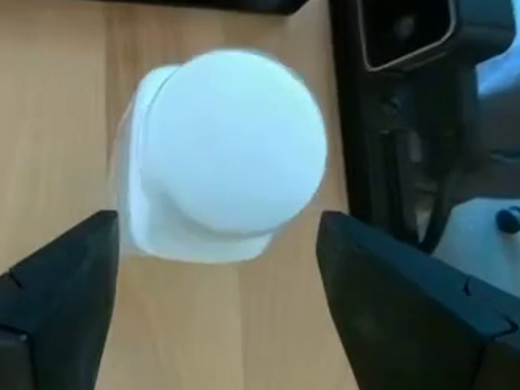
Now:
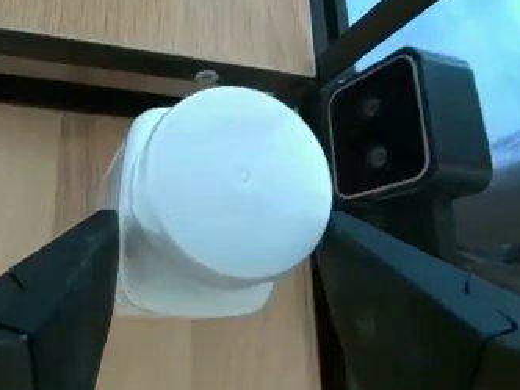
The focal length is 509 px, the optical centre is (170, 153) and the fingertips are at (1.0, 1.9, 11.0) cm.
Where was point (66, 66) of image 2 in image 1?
out of view
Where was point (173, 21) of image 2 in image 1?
out of view
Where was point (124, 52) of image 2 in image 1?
out of view
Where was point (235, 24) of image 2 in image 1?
out of view
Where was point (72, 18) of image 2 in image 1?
out of view
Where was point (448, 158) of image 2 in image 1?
[473, 20]
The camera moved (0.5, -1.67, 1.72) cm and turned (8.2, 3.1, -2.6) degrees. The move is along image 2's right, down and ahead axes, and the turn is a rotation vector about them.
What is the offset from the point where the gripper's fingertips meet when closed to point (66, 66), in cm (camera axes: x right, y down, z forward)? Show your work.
Same point in image 1: out of view, so can't triangulate
Estimated depth ≈ 15.2 cm
Right of the camera = (x − centre x) × depth ÷ focal length = (66 − 170) × 15.2 ÷ 509 = -3.1 cm
Down from the camera = (y − centre y) × depth ÷ focal length = (66 − 153) × 15.2 ÷ 509 = -2.6 cm
Offset = (right, down, depth) − fingertips = (-3.1, -2.6, 15.2) − (1.0, 1.9, 11.0) = (-4.1, -4.5, 4.2) cm
Is that point where the fingertips would close? no
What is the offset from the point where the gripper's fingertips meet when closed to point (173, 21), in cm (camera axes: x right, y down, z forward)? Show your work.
Same point in image 1: out of view, so can't triangulate
Estimated depth ≈ 15.6 cm
Right of the camera = (x − centre x) × depth ÷ focal length = (173 − 170) × 15.6 ÷ 509 = 0.1 cm
Down from the camera = (y − centre y) × depth ÷ focal length = (21 − 153) × 15.6 ÷ 509 = -4.0 cm
Offset = (right, down, depth) − fingertips = (0.1, -4.0, 15.6) − (1.0, 1.9, 11.0) = (-0.9, -5.9, 4.6) cm
Is that point where the fingertips would close? no
